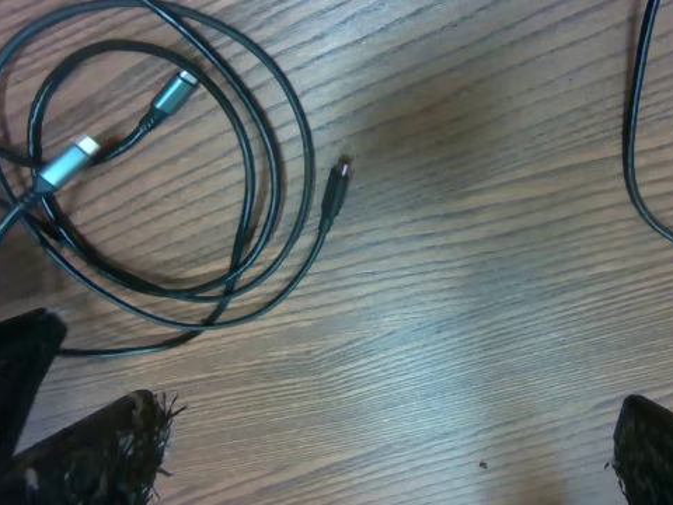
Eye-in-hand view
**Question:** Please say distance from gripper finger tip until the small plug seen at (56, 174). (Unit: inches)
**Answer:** 10 inches.

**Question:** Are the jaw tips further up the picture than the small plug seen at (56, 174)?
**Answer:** No.

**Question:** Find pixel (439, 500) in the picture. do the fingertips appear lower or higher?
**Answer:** Higher.

